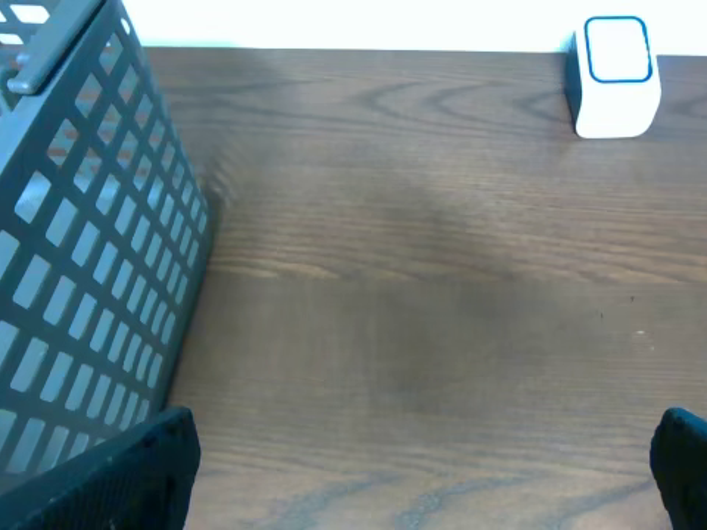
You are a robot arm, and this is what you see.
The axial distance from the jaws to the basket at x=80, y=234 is 180 mm.
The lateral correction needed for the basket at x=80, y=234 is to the left.
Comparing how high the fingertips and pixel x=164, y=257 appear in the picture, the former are lower.
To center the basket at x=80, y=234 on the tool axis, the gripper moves 195 mm left and 31 mm down.
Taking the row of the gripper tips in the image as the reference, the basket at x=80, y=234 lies above it.
